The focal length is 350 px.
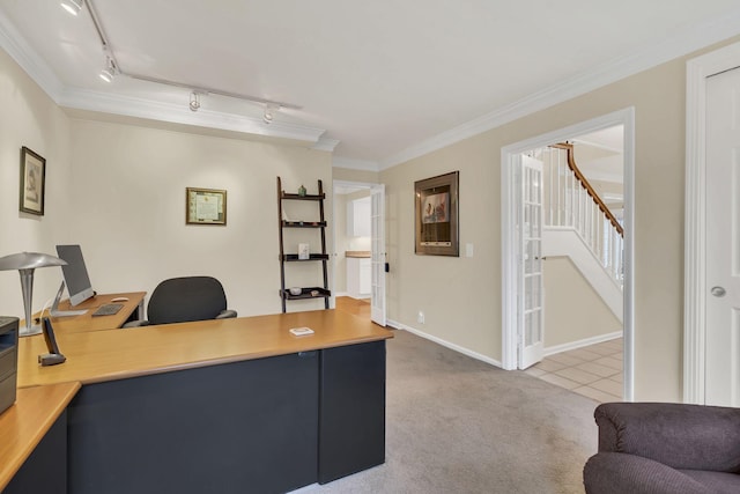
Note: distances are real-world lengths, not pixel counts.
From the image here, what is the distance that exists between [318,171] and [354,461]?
10.2ft

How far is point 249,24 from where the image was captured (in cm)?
198

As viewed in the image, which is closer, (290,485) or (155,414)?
(155,414)

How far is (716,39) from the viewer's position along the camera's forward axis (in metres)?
1.97

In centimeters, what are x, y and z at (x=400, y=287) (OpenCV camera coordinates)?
(43, 57, 493)

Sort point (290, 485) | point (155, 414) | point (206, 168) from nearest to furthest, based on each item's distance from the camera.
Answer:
1. point (155, 414)
2. point (290, 485)
3. point (206, 168)

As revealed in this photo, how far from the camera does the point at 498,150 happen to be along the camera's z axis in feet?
10.9

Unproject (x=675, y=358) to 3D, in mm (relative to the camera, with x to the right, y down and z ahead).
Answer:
(1869, 678, 2139)

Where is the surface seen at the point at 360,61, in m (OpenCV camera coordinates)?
(-0.07, -1.26, 2.39)

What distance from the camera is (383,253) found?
5.16m

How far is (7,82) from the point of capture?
2.10 metres

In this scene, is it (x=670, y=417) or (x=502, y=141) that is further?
(x=502, y=141)

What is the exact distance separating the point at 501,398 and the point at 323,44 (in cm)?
284

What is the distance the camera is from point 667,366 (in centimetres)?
217

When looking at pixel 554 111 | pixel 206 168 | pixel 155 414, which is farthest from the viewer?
pixel 206 168

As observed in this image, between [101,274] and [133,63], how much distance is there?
1934 millimetres

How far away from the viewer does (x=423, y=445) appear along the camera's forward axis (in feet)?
6.97

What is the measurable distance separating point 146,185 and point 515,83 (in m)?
3.41

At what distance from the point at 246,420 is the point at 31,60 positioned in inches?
106

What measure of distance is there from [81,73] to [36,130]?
52cm

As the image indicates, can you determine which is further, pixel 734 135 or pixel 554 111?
pixel 554 111

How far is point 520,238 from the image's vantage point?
3258mm

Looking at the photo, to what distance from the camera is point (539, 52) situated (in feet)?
7.45
